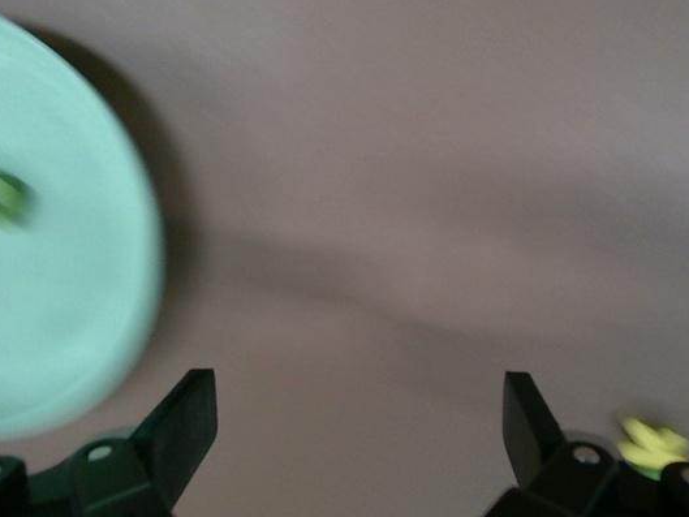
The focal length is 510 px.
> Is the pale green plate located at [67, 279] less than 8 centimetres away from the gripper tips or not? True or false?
False.
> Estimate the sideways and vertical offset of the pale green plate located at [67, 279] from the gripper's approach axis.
14.6 centimetres to the left / 2.2 centimetres up.
